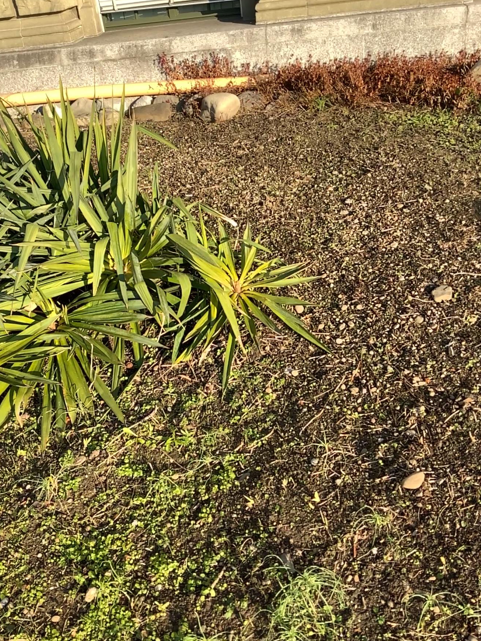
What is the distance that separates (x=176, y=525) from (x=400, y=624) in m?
0.61

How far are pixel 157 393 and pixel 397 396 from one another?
0.80m

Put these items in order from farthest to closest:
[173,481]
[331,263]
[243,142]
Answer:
[243,142]
[331,263]
[173,481]

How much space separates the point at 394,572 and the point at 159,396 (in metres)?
0.95

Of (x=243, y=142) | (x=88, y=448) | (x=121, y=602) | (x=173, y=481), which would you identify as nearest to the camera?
(x=121, y=602)

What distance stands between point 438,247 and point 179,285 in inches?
48.9

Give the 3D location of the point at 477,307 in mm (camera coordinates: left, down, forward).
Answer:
(-900, -49, 2219)

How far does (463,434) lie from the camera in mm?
1678

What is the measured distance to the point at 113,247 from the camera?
2226mm

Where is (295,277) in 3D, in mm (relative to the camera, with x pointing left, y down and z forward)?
(-221, -174, 2350)

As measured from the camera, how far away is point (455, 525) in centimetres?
146

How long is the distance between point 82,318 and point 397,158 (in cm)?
245

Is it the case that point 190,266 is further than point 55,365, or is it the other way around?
point 190,266

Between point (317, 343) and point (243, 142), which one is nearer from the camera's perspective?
point (317, 343)

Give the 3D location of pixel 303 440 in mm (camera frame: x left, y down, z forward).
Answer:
(-191, 361, 1776)

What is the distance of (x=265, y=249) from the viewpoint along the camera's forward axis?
8.94 feet

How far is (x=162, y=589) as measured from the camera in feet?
4.77

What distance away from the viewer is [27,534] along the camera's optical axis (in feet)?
5.36

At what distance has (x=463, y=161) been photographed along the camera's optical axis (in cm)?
362

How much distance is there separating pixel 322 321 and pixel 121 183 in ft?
3.12

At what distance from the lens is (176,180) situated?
365 cm

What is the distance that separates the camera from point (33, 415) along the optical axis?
6.57 ft
